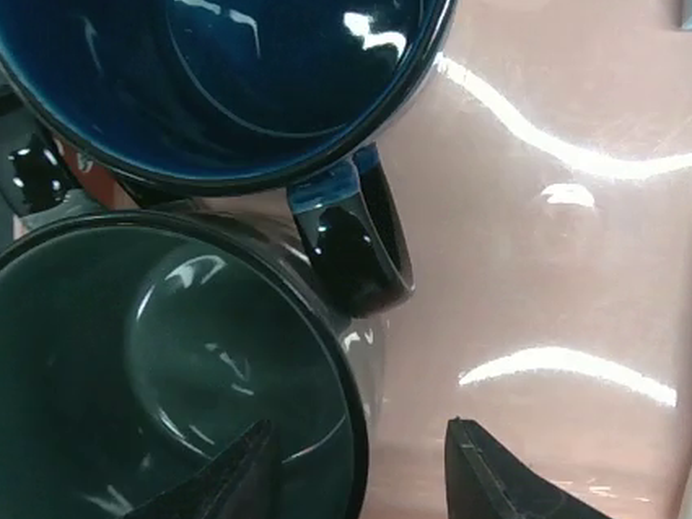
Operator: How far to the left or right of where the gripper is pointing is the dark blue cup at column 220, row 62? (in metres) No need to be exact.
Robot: left by 0.04 metres
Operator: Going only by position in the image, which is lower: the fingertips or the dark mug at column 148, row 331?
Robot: the fingertips
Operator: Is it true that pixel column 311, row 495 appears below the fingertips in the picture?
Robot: yes
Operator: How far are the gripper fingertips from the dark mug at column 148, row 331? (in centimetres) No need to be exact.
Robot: about 7 centimetres
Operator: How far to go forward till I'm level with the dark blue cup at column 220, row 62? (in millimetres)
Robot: about 114 millimetres
